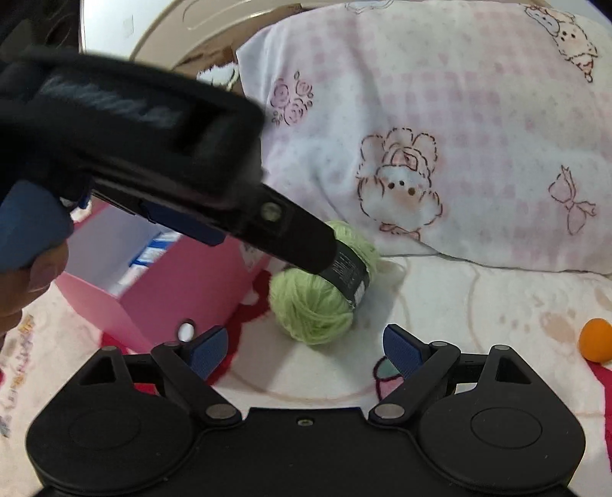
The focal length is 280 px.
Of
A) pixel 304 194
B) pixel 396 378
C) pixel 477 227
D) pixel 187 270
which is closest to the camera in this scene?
pixel 396 378

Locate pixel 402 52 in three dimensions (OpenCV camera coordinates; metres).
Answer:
(0.120, -0.261, 0.263)

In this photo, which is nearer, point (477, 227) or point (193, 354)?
point (193, 354)

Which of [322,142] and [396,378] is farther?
[322,142]

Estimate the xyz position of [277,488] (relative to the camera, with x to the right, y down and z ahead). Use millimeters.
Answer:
(-4, 37, 36)

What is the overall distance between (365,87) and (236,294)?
11.15 inches

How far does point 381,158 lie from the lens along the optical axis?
11.37 inches

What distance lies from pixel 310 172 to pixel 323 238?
238 millimetres

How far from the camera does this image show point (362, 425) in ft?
0.170

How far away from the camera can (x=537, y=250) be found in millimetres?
239

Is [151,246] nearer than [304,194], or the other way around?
[304,194]

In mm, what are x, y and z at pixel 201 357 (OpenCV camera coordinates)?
(-41, 37, 102)

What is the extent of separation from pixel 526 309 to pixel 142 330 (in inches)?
13.58

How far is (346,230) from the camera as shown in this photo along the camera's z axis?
26.3 cm

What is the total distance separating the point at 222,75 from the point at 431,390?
1.770ft

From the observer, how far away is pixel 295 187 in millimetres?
327

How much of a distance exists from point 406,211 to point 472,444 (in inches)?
10.85

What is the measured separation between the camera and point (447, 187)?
0.271m

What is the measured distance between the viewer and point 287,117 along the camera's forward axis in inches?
13.54

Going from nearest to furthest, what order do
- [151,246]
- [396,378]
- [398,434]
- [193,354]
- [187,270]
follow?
1. [398,434]
2. [193,354]
3. [396,378]
4. [187,270]
5. [151,246]

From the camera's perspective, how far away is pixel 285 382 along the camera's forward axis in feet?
0.725

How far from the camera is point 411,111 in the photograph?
28.0cm

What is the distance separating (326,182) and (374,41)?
0.681 ft
